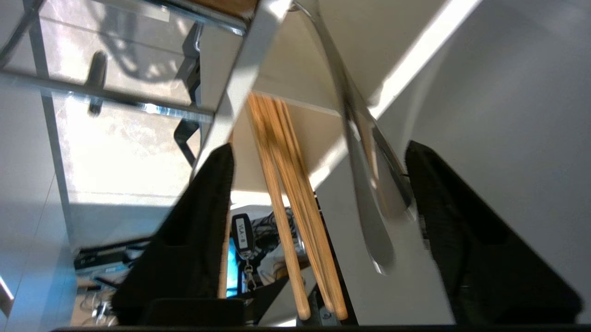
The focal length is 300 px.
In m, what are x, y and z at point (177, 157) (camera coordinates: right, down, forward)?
(-0.382, -0.042, 0.973)

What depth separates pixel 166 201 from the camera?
45.11 inches

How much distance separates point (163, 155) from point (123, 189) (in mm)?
222

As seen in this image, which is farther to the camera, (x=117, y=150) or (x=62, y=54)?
(x=117, y=150)

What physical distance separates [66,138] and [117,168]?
0.170 m

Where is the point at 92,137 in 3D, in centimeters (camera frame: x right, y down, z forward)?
(-56.2, -9.0, 82.7)

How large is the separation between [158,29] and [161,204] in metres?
0.700

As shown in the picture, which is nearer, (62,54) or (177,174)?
(62,54)

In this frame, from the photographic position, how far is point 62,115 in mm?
749

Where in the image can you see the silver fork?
(364, 193)

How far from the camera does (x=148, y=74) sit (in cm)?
72.9

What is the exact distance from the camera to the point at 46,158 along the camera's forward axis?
0.763m

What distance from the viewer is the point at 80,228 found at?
1.145 meters

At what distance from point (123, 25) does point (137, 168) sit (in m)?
0.475

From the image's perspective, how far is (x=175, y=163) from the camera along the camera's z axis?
99.2 cm

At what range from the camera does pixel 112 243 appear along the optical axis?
1.287 m

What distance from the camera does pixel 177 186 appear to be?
3.590 ft
